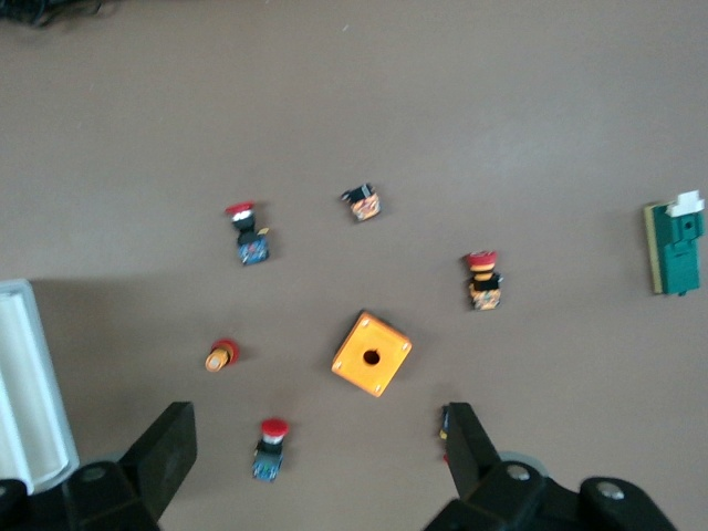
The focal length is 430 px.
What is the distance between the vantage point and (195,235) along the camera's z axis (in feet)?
1.908

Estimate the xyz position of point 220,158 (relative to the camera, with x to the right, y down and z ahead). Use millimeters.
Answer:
(-182, -149, 571)

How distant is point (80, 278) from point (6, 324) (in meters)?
0.100

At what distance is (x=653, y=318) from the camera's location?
59.7 cm

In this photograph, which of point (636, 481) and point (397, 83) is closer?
point (397, 83)

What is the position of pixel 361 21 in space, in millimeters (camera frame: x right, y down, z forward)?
(5, -324, 553)

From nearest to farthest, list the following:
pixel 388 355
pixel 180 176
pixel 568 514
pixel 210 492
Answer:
pixel 568 514 → pixel 388 355 → pixel 180 176 → pixel 210 492

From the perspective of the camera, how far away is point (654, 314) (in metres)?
0.596

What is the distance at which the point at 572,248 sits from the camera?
1.923 ft

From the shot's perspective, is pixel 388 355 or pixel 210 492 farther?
pixel 210 492

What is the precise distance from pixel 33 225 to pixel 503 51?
67.3 centimetres

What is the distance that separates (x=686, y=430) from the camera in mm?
615

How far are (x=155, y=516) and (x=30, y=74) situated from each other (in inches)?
25.99

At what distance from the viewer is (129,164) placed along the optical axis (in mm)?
571

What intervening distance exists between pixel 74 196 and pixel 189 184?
15.8cm

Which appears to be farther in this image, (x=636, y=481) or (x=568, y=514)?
(x=636, y=481)

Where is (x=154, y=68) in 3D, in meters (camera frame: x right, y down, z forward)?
(-0.266, -0.266, 0.559)

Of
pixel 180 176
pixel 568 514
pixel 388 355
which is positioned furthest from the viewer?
pixel 180 176

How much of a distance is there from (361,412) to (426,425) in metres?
0.096

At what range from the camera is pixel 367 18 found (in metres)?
0.553

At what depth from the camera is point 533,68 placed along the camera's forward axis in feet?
1.839

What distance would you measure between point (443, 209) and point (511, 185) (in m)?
0.098

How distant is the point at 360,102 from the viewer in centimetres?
56.4
